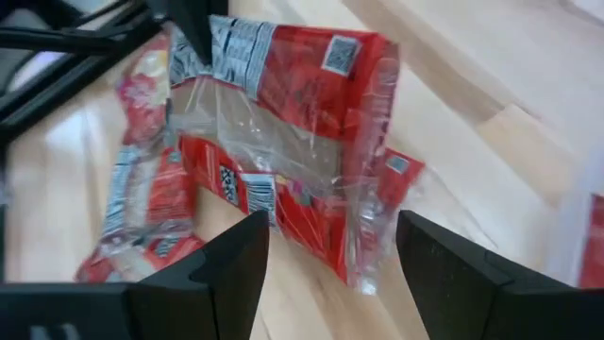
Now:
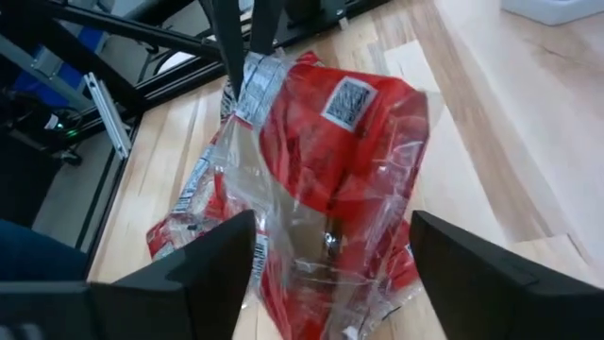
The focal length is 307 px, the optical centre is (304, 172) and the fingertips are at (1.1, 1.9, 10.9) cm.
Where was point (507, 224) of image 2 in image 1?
[465, 115]
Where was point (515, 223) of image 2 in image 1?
[472, 111]
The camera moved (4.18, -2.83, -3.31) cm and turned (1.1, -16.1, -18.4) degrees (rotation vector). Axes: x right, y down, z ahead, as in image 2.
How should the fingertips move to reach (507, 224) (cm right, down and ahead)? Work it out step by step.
In image 1: (465, 115)
Lens distortion: small
Corrected for the turn = (465, 115) rotated by (-1.1, 16.1, 18.4) degrees = (609, 190)
Disparity in x = 609 - 507 = 102 px
Pixels from centre = 609 - 304 = 305 px
Depth = (focal length * move right - pixels from centre * move ahead) / disparity = (307 * 4.18 - 305 * (-3.31)) / 102 = (1283.26 - (-1009.55)) / 102 = 2292.81 / 102 = 22.5 cm
Right of the camera = (x - centre x) * depth / focal length = (507 - 304) * 22.5 / 307 = 14.9 cm
Down from the camera = (y - centre y) * depth / focal length = (224 - 172) * 22.5 / 307 = 3.8 cm
Offset = (right, down, depth) - fingertips = (14.9, 3.8, 22.5) - (1.1, 1.9, 10.9) = (13.8, 1.9, 11.6) cm
Would the fingertips close on that exact spot? no
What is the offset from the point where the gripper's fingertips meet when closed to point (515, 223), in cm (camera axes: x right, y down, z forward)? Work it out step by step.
In image 1: (472, 111)
Lens distortion: small
Corrected for the turn = (472, 111) rotated by (-1.1, 16.1, 18.4) degrees = (621, 189)
Disparity in x = 621 - 515 = 106 px
Pixels from centre = 621 - 304 = 317 px
Depth = (focal length * move right - pixels from centre * move ahead) / disparity = (307 * 4.18 - 317 * (-3.31)) / 106 = (1283.26 - (-1049.27)) / 106 = 2332.53 / 106 = 22.0 cm
Right of the camera ≈ 15.3 cm
Down from the camera ≈ 3.7 cm
Offset = (right, down, depth) - fingertips = (15.3, 3.7, 22.0) - (1.1, 1.9, 10.9) = (14.2, 1.8, 11.1) cm
Would the fingertips close on that exact spot? no
